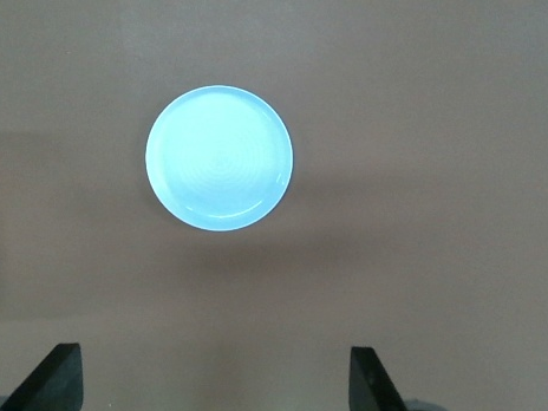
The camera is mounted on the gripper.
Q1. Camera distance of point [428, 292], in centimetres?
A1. Estimated at 66.0 cm.

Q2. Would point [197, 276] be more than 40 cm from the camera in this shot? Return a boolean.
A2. True

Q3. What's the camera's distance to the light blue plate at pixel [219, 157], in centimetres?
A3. Around 58.2 cm.

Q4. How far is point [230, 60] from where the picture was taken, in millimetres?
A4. 560 mm from the camera.

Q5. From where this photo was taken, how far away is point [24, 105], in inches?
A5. About 21.7 in.

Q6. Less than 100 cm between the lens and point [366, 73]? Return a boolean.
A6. True

